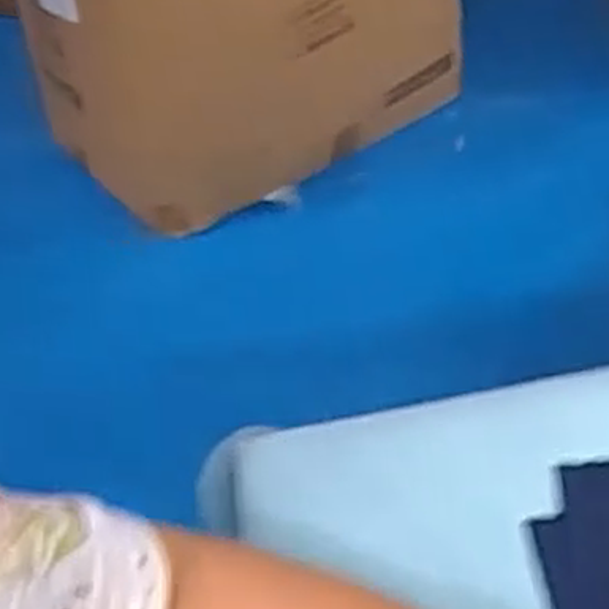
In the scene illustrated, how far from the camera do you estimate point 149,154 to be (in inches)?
66.51

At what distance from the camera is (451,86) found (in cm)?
195.5

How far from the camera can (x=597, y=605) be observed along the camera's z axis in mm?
502

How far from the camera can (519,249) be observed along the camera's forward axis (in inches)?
72.10

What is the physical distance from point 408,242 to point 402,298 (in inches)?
3.92

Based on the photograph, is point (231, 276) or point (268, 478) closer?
point (268, 478)

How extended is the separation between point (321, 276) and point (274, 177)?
167mm

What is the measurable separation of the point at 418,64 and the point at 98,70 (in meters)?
0.533

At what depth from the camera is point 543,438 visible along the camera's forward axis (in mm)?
548

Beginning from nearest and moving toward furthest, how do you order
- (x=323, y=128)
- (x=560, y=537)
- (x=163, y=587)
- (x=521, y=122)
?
(x=163, y=587)
(x=560, y=537)
(x=323, y=128)
(x=521, y=122)

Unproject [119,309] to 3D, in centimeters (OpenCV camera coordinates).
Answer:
(-29.9, 0.4, 194.8)

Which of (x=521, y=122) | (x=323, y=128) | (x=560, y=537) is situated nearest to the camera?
(x=560, y=537)

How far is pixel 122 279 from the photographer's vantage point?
1.959m

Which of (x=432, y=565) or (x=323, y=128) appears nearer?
(x=432, y=565)

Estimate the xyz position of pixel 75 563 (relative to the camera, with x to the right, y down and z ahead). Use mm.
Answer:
(-70, 80, 382)

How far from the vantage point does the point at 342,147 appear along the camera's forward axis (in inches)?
71.69

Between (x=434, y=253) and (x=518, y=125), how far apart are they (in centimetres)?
32.4

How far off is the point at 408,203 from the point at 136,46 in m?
0.526

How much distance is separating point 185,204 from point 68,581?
1.378m

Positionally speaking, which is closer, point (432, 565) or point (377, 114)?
point (432, 565)

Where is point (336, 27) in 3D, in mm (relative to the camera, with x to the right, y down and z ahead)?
(45, -406, 1676)

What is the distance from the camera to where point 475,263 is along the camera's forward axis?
71.39 inches

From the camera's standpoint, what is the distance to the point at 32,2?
160.6cm
